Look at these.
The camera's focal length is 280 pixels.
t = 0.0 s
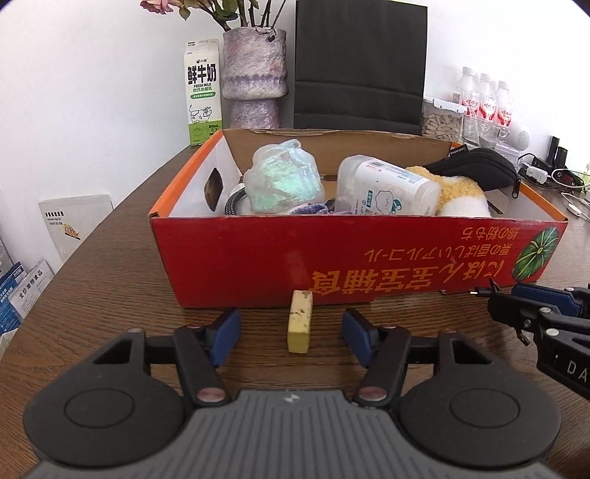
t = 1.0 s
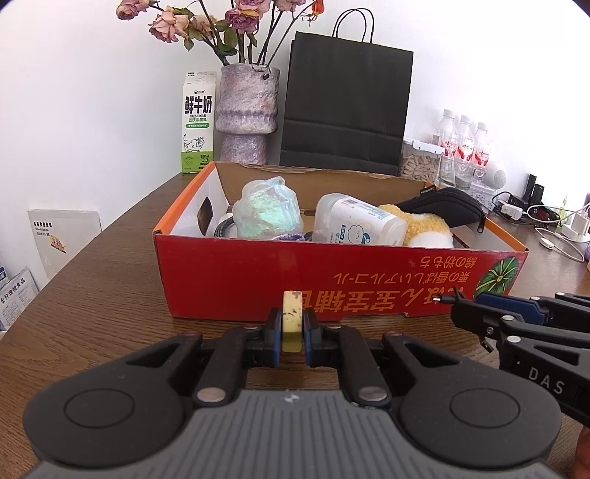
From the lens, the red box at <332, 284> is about 0.184 m away.
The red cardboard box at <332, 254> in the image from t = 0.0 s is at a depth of 0.149 m.
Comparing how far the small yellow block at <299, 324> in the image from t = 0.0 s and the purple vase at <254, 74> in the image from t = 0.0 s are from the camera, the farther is the purple vase.
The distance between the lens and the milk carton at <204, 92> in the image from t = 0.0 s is 0.475 m.
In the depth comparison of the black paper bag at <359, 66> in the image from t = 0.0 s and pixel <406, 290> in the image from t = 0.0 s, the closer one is pixel <406, 290> in the image from t = 0.0 s.
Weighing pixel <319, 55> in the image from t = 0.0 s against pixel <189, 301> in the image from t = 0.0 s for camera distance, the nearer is pixel <189, 301> in the image from t = 0.0 s.
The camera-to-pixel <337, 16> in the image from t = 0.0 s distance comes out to 0.376 m.
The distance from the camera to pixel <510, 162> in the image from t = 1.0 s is 0.631 m.
